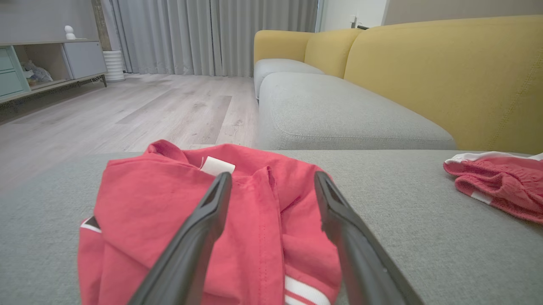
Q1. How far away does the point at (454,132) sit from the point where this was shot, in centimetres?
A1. It's 65.7 cm away.

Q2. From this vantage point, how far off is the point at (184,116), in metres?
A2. It's roughly 1.556 m from the lens.

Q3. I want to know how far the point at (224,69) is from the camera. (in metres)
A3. About 3.291 m.

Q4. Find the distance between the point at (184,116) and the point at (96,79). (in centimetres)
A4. The distance is about 191.2 cm.

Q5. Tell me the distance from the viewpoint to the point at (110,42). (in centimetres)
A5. 253.4 cm, roughly.

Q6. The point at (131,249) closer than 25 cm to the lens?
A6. Yes.

